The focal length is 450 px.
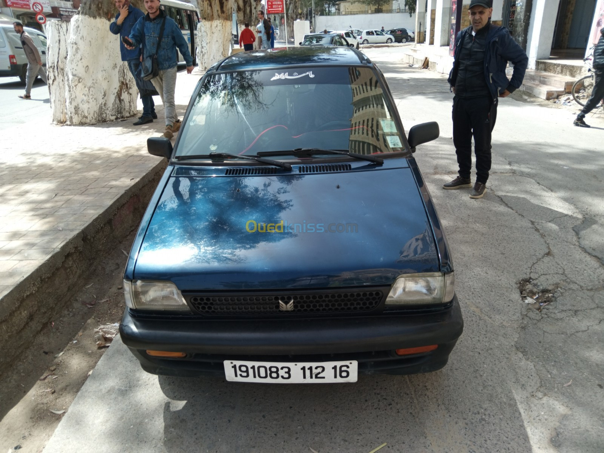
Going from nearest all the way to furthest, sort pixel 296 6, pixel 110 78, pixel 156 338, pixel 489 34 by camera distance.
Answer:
pixel 156 338 < pixel 489 34 < pixel 110 78 < pixel 296 6

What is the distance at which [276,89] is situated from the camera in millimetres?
3174

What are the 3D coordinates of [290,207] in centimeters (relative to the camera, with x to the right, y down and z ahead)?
(-6, -10, 239)

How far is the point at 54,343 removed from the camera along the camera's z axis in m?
3.15

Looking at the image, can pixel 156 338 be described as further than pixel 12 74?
No

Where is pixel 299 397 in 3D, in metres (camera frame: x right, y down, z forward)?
(-0.01, 0.92, 2.40)

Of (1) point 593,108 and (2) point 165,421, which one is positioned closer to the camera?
(2) point 165,421

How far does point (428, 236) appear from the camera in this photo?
7.16 ft

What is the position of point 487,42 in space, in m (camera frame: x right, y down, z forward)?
(1.77, -1.75, 4.25)

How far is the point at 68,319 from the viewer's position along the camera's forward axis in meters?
3.40

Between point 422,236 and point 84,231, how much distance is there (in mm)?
3003

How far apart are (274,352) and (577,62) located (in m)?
12.3

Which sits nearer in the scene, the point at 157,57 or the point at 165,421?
the point at 165,421

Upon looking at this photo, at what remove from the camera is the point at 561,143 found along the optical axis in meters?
6.68

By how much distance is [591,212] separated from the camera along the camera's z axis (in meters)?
4.38

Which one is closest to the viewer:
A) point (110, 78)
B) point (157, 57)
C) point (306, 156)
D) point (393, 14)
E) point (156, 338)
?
point (156, 338)

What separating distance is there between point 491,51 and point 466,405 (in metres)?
3.38

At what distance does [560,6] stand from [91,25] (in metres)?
16.0

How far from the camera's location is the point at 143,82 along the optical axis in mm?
7754

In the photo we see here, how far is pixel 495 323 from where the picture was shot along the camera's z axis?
9.66 ft

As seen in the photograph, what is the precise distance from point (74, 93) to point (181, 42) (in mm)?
2521

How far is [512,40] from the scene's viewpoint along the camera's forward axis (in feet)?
14.0

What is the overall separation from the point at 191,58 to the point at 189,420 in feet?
20.3
